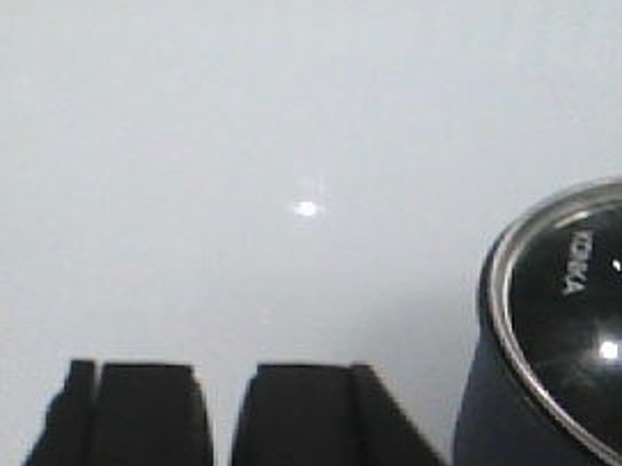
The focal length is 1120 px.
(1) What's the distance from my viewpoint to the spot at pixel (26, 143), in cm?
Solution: 58 cm
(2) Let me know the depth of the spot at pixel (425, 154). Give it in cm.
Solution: 61 cm
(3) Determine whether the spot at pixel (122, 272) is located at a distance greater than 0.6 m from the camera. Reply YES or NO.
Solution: NO
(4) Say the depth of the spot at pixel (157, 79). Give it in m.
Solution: 0.64 m
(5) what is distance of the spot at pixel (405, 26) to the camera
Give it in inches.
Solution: 29 in
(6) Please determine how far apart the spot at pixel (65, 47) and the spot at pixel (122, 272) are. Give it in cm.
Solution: 21 cm
